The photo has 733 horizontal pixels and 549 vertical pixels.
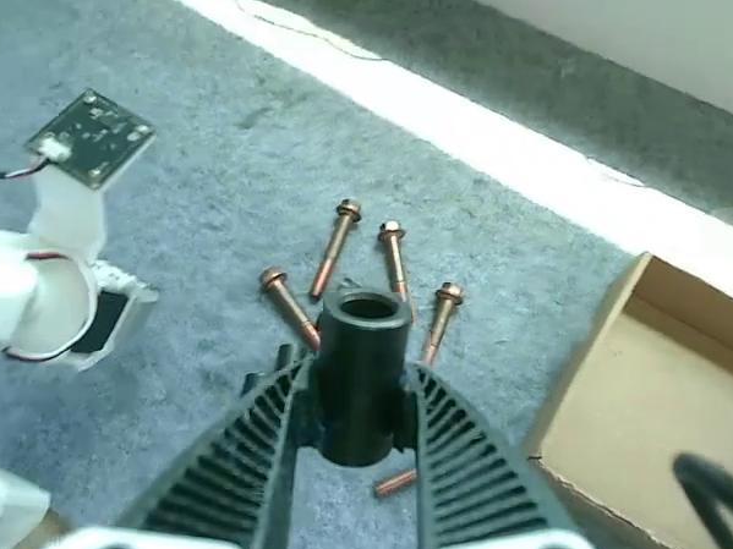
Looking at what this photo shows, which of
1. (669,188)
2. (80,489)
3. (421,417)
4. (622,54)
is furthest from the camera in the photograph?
(622,54)

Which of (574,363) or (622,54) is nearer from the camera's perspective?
(574,363)

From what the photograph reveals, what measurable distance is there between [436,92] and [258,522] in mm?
433

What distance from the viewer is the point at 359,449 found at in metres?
0.121

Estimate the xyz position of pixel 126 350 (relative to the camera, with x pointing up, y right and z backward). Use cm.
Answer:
(-4.9, -15.6, -36.6)

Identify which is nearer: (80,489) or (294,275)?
(80,489)

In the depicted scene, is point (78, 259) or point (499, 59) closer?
point (78, 259)

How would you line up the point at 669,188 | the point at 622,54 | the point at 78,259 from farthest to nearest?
the point at 622,54
the point at 669,188
the point at 78,259

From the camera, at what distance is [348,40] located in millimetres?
488

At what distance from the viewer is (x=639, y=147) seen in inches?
17.31

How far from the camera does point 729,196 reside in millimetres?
419

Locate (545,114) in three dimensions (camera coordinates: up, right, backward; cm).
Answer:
(13.3, 14.8, -45.4)

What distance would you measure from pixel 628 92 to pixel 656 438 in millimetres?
289

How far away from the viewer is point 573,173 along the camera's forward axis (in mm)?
429

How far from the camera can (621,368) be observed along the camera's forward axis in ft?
1.178

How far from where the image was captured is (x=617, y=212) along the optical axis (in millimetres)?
413

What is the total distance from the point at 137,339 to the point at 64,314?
12.6 centimetres

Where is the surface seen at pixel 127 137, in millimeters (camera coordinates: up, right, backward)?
(58, -101, -239)

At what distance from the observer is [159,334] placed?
371mm

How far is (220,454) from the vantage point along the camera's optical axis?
94 mm

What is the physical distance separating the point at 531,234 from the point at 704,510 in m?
0.205

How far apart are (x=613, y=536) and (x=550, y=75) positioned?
14.18 inches

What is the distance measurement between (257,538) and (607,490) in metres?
0.309
